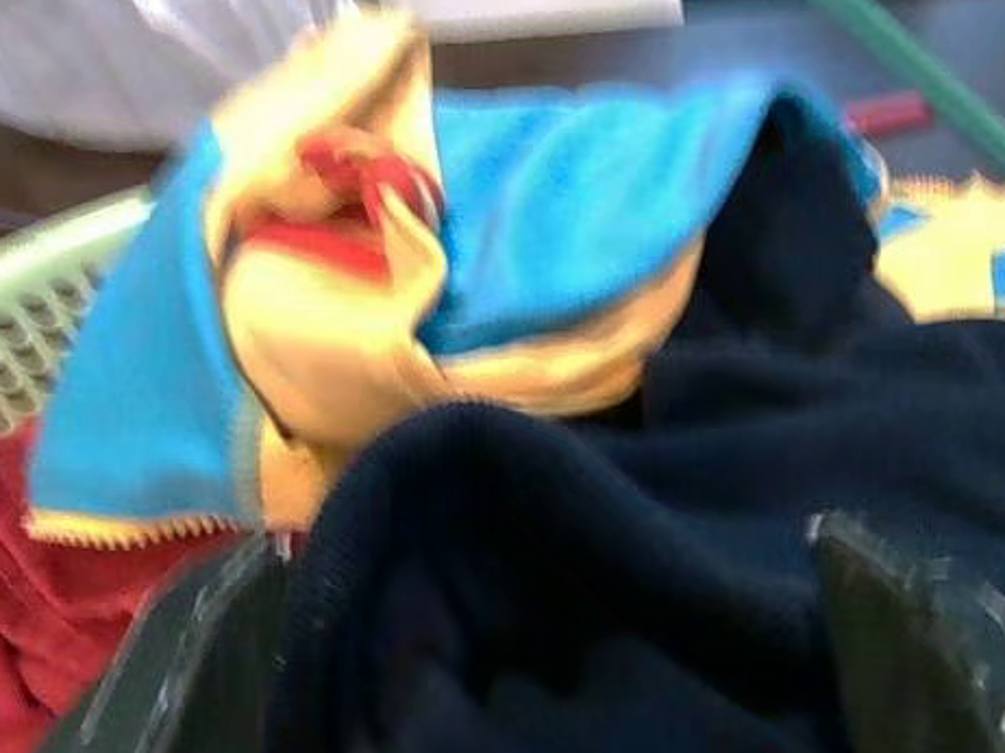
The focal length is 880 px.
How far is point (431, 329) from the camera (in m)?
0.181
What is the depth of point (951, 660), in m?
0.078
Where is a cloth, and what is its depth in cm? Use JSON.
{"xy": [336, 268], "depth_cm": 18.7}
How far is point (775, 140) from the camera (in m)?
0.206
